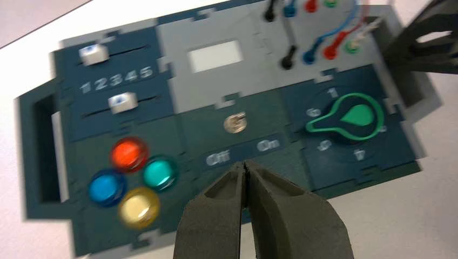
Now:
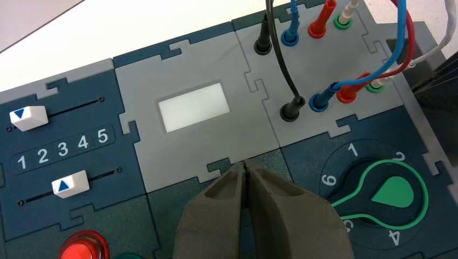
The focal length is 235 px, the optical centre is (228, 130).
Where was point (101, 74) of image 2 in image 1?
[145, 29]
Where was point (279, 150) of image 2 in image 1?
[277, 89]
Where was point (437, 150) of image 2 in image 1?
[395, 96]
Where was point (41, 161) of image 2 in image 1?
[101, 86]
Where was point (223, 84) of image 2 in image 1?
[239, 41]
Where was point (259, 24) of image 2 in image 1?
[267, 0]
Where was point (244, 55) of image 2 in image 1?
[255, 21]
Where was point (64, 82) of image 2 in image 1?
[118, 33]
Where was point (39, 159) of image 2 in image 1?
[100, 85]
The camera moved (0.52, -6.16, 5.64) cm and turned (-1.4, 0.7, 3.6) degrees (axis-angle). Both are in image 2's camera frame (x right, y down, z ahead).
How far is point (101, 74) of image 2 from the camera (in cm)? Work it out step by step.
Same point in image 1: (145, 29)
Lens distortion: small
Without the rotation = (145, 29) rotated by (1.4, -0.7, -3.6) degrees = (134, 27)
Shift in y = 27 - 74 = -47 px
Pixels from centre = 27 - 130 = -103 px
Depth = (focal length * move down - pixels from centre * move ahead) / shift = (235 * (-6.16) - (-103) * 5.64) / (-47) = (-1447.6 - (-580.92)) / (-47) = -866.68 / (-47) = 18.4 cm
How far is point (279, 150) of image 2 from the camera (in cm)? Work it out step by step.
Same point in image 1: (277, 89)
Lens distortion: small
Without the rotation = (277, 89) rotated by (1.4, -0.7, -3.6) degrees = (271, 80)
Shift in y = 80 - 150 = -70 px
Pixels from centre = 80 - 130 = -50 px
Depth = (focal length * move down - pixels from centre * move ahead) / shift = (235 * (-6.16) - (-50) * 5.64) / (-70) = (-1447.6 - (-282)) / (-70) = -1165.6 / (-70) = 16.7 cm
